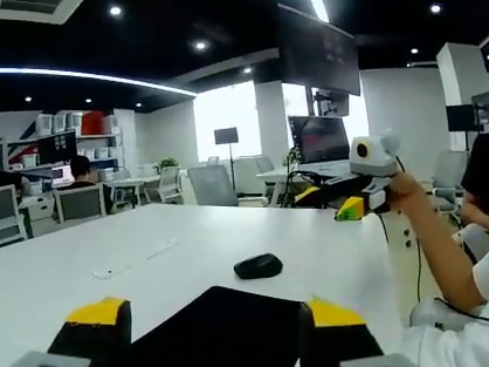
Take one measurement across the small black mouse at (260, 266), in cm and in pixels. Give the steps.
Real size ≈ 9.6 cm
Edges: (234, 271), (282, 263)
Size in the image = √((282 − 234)² + (271 − 263)²) = 49 px
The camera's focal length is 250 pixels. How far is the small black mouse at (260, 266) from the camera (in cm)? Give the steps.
Distance = focal length × real size ÷ size in the image = 250 × 9.6 ÷ 49 = 49.0 cm
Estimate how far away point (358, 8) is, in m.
2.154
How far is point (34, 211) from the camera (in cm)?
205.1
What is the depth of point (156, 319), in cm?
34.2
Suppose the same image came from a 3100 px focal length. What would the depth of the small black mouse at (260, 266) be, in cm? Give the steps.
Distance = focal length × real size ÷ size in the image = 3100 × 9.6 ÷ 49 = 607.3 cm
